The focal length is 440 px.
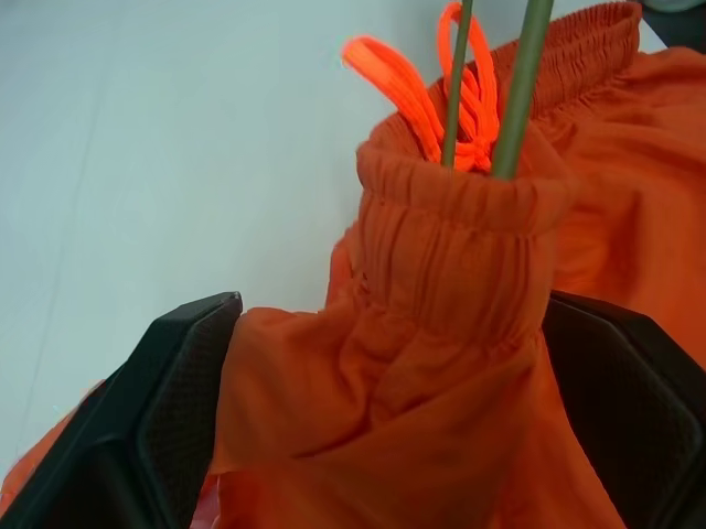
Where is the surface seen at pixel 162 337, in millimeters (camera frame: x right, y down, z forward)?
(-32, 12, 72)

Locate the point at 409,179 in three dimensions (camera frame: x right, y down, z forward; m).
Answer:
(0.009, -0.014, 0.069)

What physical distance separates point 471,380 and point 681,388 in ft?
0.093

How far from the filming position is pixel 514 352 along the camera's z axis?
7.2 centimetres

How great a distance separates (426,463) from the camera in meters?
0.071

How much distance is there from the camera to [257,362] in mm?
81

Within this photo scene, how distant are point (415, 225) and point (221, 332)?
0.131 feet

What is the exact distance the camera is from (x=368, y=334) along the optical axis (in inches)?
3.06

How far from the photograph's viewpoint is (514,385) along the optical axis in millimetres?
72

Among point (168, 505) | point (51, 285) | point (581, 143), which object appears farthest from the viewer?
point (51, 285)

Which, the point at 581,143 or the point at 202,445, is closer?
the point at 202,445

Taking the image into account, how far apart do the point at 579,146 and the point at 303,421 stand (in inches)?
4.79

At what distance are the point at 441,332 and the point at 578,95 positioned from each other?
122 millimetres

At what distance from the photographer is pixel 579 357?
7.5 cm

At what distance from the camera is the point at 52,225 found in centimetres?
33.0

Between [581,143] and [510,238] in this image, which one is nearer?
[510,238]

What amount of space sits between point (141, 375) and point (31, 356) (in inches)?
10.69

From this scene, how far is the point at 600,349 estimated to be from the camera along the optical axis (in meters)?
0.074

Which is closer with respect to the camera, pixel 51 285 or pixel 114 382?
pixel 114 382

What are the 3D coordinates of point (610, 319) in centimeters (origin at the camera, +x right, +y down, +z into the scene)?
(4.3, 0.9, 7.3)

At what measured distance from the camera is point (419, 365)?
7.1cm

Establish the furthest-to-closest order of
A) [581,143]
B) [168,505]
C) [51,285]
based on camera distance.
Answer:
[51,285]
[581,143]
[168,505]
